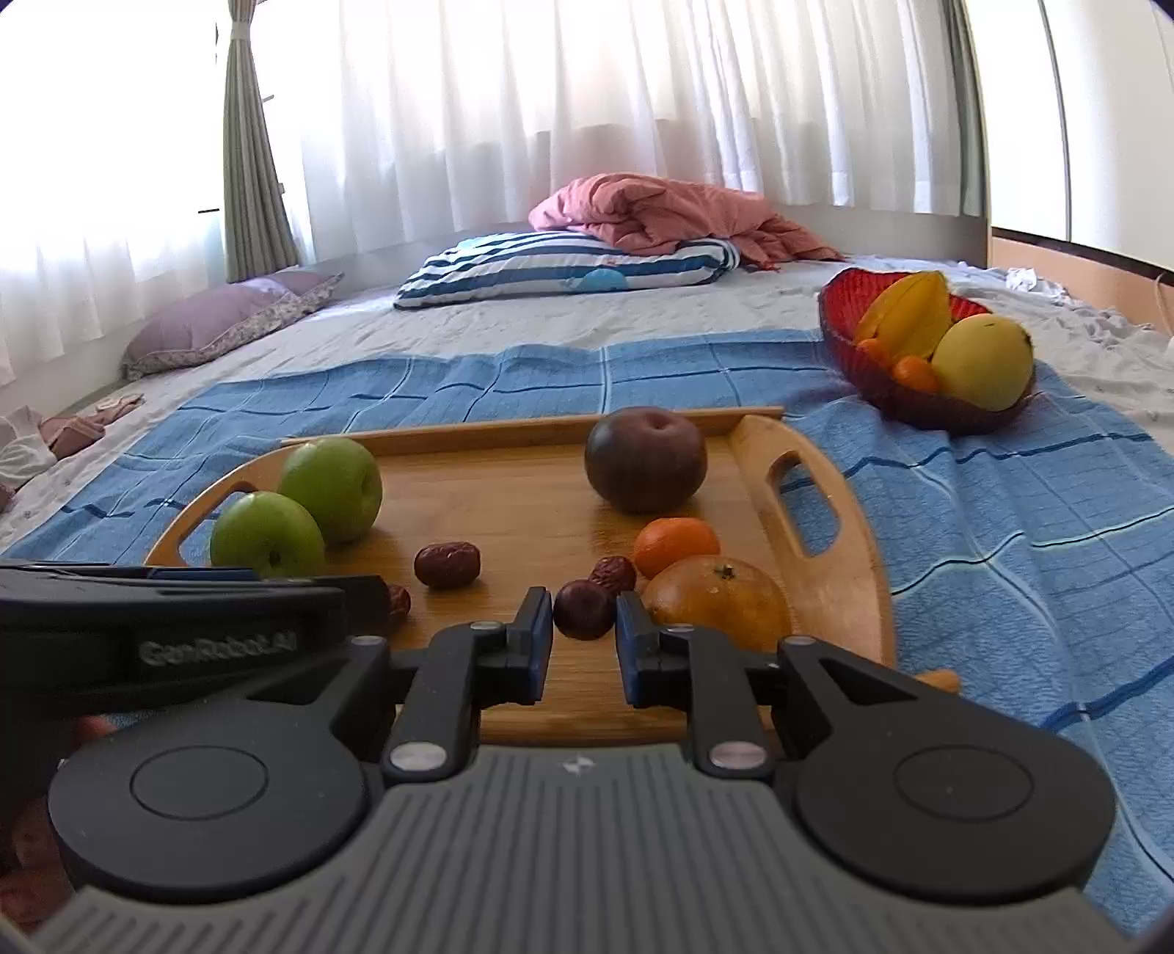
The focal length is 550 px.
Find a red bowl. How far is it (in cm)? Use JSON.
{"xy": [853, 289], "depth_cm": 44.5}
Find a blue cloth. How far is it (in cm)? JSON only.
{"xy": [1029, 541], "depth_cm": 20.5}
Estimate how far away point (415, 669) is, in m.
0.084
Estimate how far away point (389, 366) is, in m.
0.556
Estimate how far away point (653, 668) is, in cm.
9.2
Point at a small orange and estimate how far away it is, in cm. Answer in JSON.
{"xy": [666, 541], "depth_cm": 21.1}
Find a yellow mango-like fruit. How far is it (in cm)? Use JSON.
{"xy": [907, 316], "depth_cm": 38.3}
